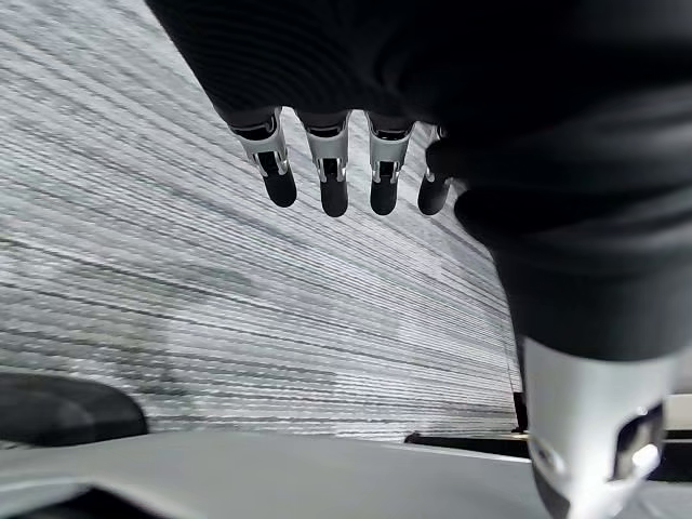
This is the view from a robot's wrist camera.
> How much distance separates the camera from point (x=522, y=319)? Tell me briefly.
Point (x=522, y=319) sits 6.8 cm from the camera.
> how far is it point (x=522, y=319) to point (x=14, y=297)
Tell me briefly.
Point (x=522, y=319) and point (x=14, y=297) are 35.6 cm apart.
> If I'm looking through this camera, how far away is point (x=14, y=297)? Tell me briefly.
From the lens, point (x=14, y=297) is about 26.3 cm away.
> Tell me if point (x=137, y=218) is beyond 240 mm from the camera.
Yep
